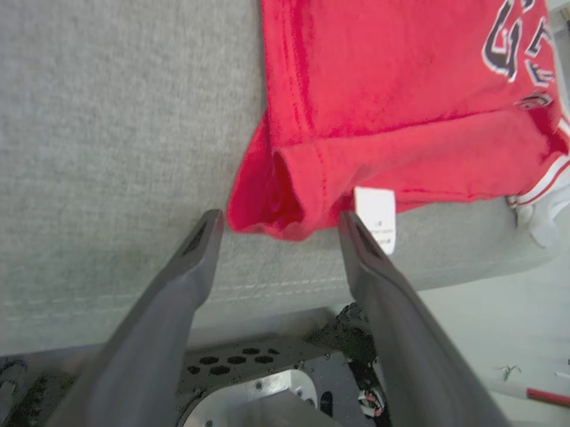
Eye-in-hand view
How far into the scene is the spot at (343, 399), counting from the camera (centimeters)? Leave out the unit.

38.5

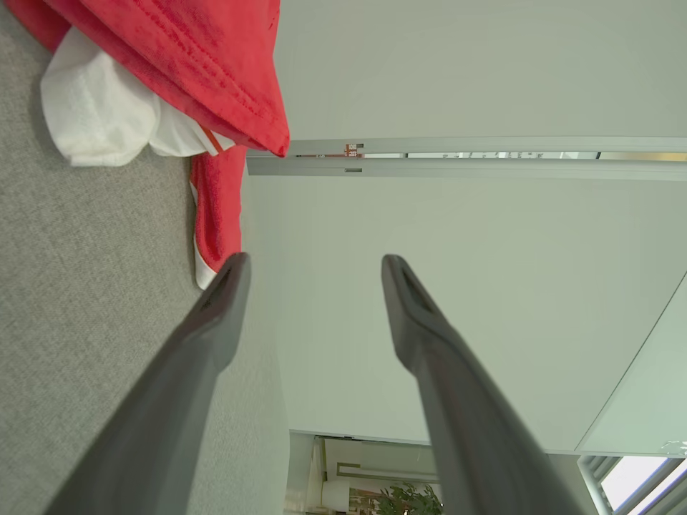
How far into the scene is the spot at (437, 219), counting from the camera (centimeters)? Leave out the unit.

77.1

